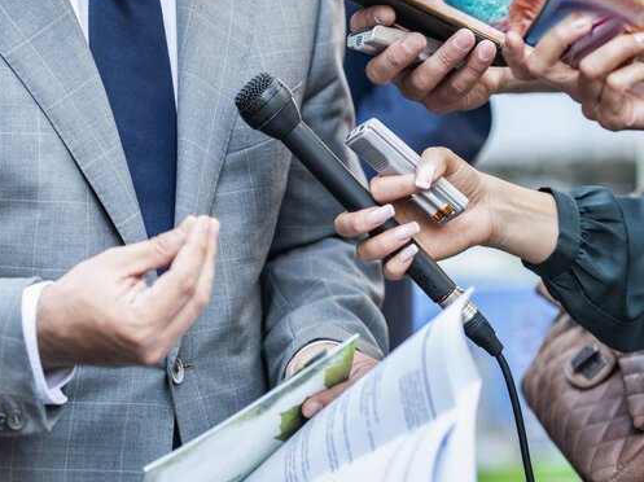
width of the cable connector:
0.019 meters
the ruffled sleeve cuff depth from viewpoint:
1.026 meters
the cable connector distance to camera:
0.929 meters
